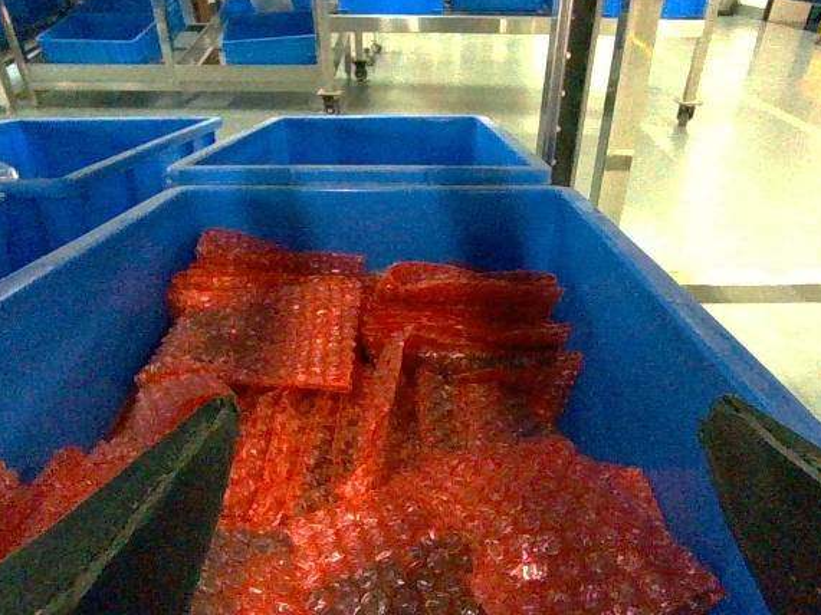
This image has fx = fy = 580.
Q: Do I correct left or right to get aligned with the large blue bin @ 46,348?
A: left
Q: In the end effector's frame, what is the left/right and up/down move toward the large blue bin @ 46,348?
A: left: 208mm / down: 115mm
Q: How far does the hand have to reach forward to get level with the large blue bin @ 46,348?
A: 167mm
